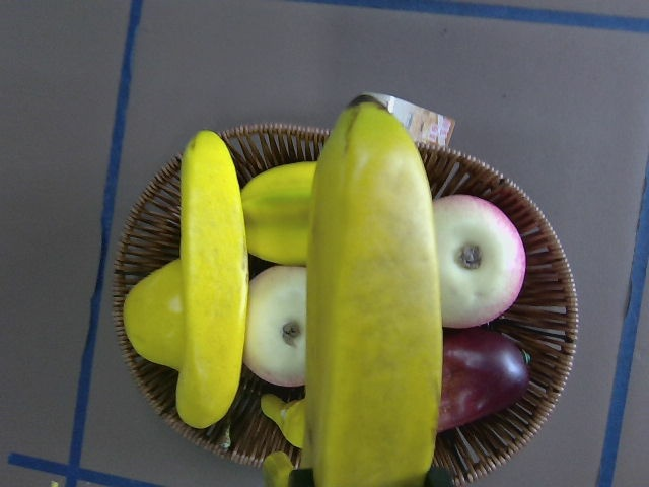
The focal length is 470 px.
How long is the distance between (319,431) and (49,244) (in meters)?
0.351

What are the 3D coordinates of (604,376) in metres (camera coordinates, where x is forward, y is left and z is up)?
(0.334, -0.199, -0.096)

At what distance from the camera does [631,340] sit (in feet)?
1.091

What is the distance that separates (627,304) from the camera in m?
0.333

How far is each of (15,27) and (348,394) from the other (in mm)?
436

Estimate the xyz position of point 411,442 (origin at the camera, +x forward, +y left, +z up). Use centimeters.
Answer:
(11.4, -2.1, -4.9)

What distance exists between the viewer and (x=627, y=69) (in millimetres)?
332

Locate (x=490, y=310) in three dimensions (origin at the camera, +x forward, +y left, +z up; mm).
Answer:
(271, -95, -40)

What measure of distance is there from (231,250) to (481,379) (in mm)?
168

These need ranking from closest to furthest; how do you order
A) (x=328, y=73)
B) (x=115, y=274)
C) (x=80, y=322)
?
(x=115, y=274), (x=328, y=73), (x=80, y=322)

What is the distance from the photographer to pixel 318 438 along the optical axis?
0.120 meters

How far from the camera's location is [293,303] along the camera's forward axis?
0.914ft

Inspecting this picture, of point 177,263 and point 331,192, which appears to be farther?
point 177,263

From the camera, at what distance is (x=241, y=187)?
336 mm

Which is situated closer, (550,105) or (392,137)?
(392,137)

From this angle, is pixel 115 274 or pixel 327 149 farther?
pixel 115 274

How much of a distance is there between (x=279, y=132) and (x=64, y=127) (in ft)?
0.642

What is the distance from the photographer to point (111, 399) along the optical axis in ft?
1.241

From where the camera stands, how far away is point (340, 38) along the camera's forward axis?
1.169 feet

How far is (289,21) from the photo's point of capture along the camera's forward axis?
1.184ft

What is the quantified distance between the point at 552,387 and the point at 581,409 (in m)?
0.062

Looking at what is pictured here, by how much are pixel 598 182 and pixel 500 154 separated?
0.234 feet

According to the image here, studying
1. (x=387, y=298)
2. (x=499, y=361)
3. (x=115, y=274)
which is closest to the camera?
(x=387, y=298)
